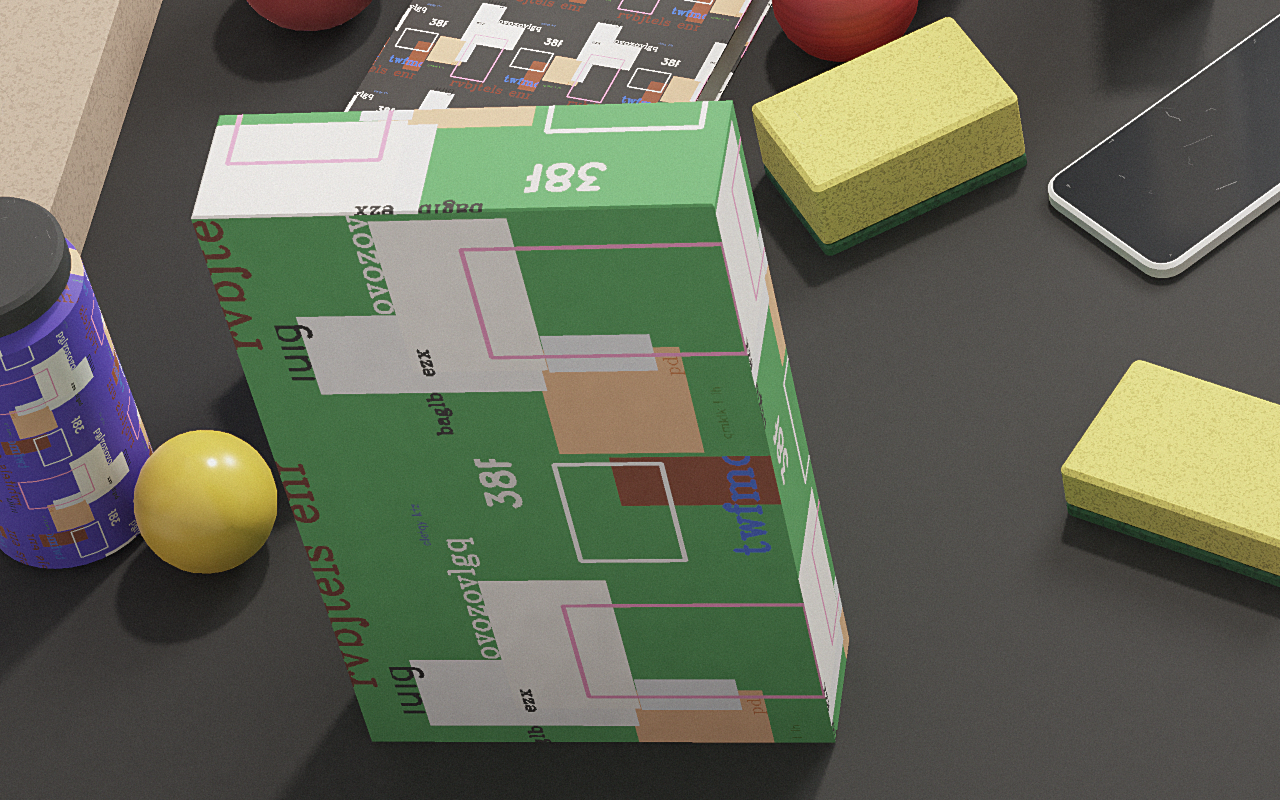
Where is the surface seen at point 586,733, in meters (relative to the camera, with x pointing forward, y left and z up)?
(1.720, 0.020, -0.126)

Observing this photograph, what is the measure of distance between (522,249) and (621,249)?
0.034m

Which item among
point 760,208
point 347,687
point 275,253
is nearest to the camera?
point 275,253

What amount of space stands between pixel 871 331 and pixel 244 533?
0.878ft

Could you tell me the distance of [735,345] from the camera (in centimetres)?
154.4

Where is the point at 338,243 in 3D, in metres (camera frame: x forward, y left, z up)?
(1.533, 0.101, 0.053)

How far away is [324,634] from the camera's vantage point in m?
1.784

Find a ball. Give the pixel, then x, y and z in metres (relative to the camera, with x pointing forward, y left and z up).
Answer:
(205, 501), at (1.775, 0.169, -0.040)

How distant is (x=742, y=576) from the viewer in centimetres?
163.7

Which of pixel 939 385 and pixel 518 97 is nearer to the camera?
pixel 939 385

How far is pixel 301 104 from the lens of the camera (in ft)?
6.537

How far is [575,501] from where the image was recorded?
1.618m

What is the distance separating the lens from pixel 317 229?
1529 millimetres

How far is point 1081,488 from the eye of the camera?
174.1 cm

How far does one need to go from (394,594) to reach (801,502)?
0.509ft

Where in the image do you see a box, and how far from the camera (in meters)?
(533, 418), 1.587 meters

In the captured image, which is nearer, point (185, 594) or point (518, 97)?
point (185, 594)

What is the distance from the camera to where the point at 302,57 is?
6.604 ft

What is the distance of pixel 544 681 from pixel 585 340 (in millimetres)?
193
